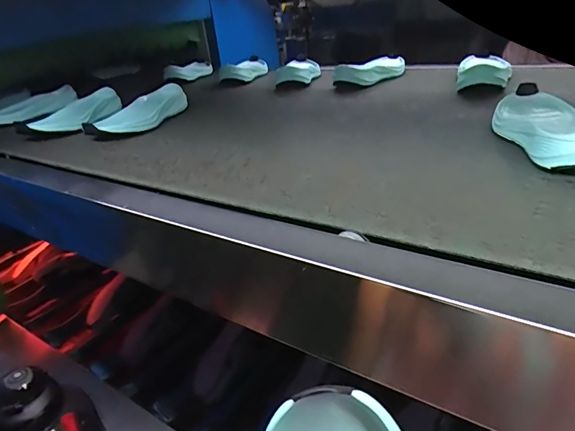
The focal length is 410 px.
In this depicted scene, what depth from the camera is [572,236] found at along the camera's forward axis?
0.290m

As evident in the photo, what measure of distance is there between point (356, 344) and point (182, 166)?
0.312 metres

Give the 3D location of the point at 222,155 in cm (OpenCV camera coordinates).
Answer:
(-8.3, -7.7, 52.4)

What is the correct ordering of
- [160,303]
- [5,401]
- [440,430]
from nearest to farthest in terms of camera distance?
[5,401] → [440,430] → [160,303]

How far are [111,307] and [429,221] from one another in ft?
3.110

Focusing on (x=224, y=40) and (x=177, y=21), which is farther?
(x=224, y=40)

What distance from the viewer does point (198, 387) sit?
0.799 metres

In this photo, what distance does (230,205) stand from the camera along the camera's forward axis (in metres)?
0.396

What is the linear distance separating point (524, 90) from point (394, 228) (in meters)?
0.361

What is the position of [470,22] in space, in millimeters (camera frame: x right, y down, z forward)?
(975, -1029, 2182)

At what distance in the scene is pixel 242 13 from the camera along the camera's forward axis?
1248mm

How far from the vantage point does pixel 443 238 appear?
30.2 centimetres

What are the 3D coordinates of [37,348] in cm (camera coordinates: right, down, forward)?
(-61.3, 32.8, 100.6)

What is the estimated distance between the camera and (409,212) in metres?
0.336

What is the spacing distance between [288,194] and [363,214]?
0.089 m

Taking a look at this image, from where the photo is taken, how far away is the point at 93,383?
76.7 cm

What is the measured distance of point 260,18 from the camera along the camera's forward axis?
4.211 feet

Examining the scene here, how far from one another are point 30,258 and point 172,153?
3.397ft

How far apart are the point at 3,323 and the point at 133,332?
34.7 cm

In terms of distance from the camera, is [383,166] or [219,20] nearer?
[383,166]

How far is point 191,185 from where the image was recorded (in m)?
0.458

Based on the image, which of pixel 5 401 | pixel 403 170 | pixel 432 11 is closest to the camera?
pixel 403 170
